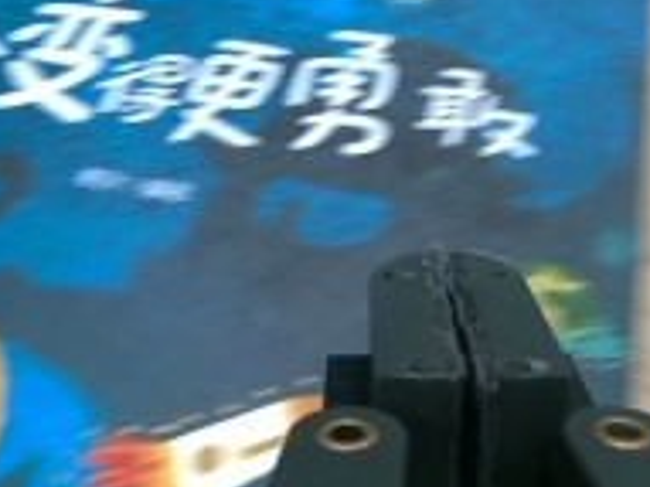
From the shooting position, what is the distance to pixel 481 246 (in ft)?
0.420

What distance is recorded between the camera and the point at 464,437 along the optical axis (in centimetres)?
7.9

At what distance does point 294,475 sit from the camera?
0.209ft

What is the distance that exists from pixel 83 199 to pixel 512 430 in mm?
100

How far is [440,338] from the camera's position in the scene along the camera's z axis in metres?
0.082

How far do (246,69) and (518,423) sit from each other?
0.357 feet

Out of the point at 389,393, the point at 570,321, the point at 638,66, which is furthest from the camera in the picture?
the point at 638,66

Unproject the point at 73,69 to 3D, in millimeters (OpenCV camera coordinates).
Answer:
(-54, -37, 166)

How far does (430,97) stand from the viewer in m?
0.150

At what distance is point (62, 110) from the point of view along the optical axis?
0.521 ft

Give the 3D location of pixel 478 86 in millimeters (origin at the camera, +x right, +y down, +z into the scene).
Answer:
(31, -32, 150)

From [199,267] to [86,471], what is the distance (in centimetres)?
3.8

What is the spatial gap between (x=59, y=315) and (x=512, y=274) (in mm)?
79

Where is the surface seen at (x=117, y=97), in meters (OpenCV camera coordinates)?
(-0.043, -0.030, 0.159)

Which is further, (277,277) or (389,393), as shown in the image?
(277,277)

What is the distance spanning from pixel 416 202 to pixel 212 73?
55 millimetres

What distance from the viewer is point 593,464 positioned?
0.207 feet

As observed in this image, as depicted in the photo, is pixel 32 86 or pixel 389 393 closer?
pixel 389 393

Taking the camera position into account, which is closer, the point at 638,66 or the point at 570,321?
the point at 570,321

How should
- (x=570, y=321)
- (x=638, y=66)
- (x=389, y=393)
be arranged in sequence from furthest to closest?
(x=638, y=66) → (x=570, y=321) → (x=389, y=393)

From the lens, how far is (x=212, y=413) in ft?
0.383

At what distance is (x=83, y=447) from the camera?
0.116 meters

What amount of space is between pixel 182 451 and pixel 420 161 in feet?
0.221
